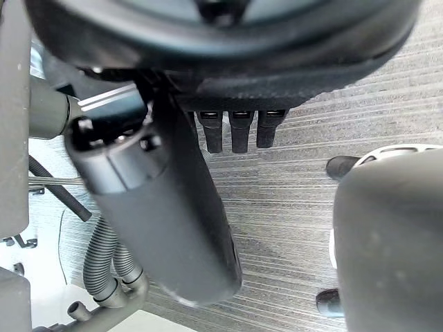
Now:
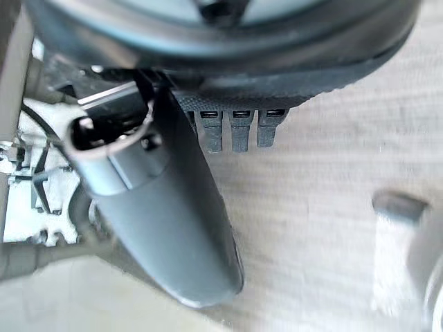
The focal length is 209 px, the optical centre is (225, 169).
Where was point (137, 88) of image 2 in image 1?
on the gripper
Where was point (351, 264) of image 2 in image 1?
hidden
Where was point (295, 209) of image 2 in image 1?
[330, 217]
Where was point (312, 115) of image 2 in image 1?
[337, 112]
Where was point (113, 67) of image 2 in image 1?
on the gripper
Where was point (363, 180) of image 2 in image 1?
hidden
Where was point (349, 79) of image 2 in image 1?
on the gripper
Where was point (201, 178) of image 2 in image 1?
on the gripper
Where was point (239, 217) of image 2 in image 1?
[265, 231]
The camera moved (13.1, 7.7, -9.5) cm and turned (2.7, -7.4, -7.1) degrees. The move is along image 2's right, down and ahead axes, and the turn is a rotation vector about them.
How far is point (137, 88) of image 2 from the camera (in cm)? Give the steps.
Match in image 1: it moves with the camera, so can't triangulate
Depth by eye ≈ 5.0 cm
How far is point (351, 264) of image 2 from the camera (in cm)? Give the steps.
Match in image 1: hidden, so can't triangulate
Depth by eye ≈ 54.0 cm
